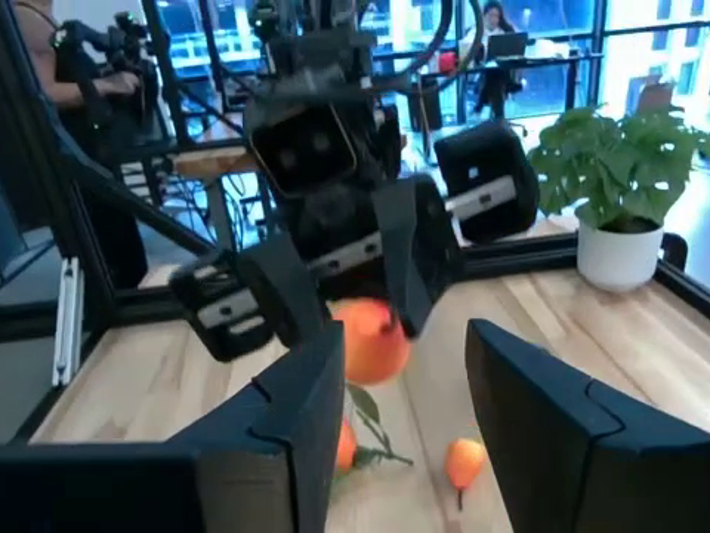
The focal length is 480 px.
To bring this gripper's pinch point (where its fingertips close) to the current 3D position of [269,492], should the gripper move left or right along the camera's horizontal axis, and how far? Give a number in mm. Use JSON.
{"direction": "left", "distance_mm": 23}

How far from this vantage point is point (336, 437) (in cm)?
9.4

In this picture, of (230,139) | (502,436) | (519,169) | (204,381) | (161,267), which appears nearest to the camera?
(502,436)

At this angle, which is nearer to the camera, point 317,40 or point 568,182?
point 317,40

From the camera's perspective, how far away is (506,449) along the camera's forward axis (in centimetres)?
8.5

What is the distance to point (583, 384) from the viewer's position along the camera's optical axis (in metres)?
0.073

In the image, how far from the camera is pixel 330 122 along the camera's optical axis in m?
0.228

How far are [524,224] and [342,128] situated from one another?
10.4 cm

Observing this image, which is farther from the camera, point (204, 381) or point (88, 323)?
point (88, 323)

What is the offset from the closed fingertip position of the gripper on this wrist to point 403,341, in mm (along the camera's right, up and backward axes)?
(3, -8, -60)

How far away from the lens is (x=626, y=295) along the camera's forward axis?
58.6 cm

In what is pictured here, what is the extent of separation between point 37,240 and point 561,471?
407.6 centimetres

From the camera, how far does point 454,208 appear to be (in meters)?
0.230

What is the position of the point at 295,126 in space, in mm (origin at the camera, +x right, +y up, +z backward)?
(-28, 65, -225)

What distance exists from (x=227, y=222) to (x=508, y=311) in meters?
1.282

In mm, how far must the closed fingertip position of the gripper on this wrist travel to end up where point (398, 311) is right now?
57

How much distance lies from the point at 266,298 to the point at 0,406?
47.6 cm

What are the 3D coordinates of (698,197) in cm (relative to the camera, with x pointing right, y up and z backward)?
(219.0, 43.8, -297.9)

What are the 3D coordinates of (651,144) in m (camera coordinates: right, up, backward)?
(0.300, 0.123, -0.475)

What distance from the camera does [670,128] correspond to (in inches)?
18.67

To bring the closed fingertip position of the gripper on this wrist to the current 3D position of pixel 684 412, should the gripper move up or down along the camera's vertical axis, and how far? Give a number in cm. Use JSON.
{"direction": "down", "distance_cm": 11.0}

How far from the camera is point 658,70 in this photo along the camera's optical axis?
362.5cm

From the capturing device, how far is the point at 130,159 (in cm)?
167.4

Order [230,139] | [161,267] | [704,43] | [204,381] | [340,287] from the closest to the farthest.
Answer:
1. [340,287]
2. [204,381]
3. [161,267]
4. [230,139]
5. [704,43]

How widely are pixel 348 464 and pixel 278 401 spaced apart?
13.63 inches

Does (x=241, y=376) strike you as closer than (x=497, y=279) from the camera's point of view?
Yes

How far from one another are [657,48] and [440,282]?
14.341ft
